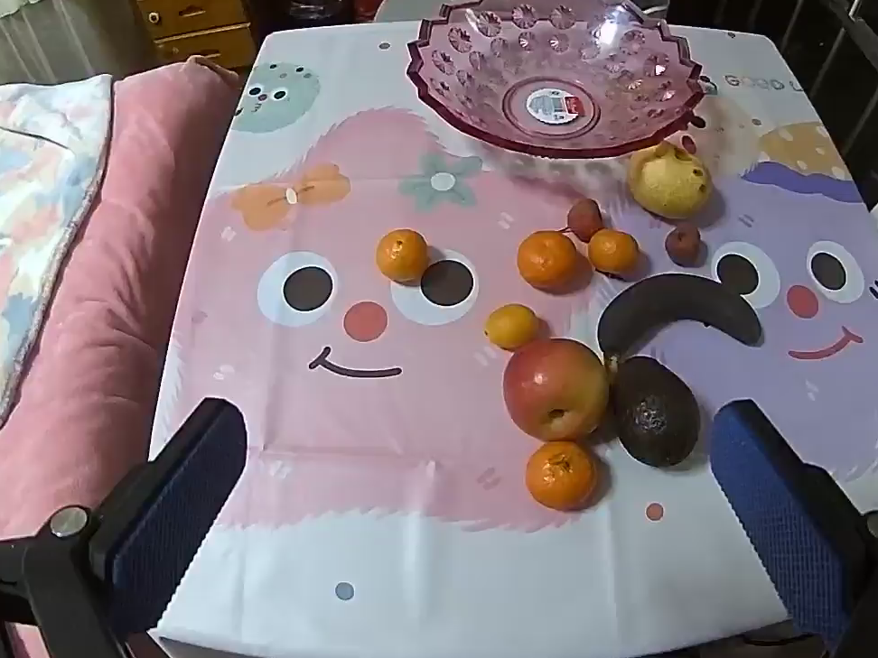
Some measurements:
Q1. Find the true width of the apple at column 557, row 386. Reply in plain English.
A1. Around 2.6 inches, I'd say.

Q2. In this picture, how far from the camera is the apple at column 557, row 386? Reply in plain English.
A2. Looks like 12.9 inches.

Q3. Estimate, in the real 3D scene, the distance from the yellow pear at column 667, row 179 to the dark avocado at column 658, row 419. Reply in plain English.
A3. It's about 7.7 inches.

